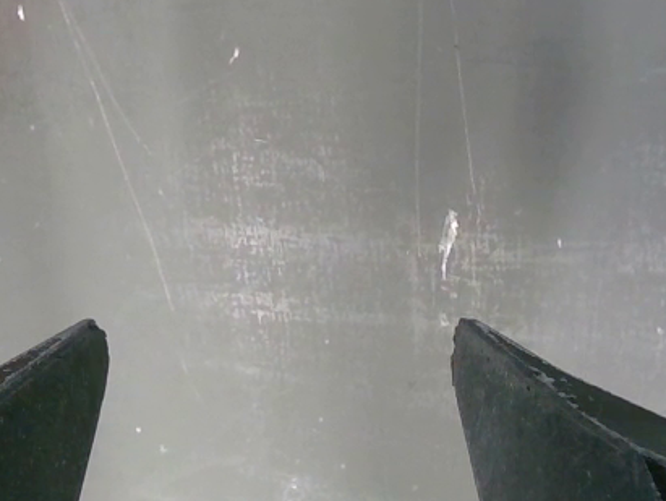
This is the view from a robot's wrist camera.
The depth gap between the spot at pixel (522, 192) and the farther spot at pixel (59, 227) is 9cm.
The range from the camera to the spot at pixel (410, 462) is 27cm.
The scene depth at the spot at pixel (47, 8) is 27cm.
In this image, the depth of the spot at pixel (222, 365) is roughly 29cm.
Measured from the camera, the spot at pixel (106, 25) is 26cm away.
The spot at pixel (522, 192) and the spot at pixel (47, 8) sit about 22cm from each other.
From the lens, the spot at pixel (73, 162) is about 29cm away.
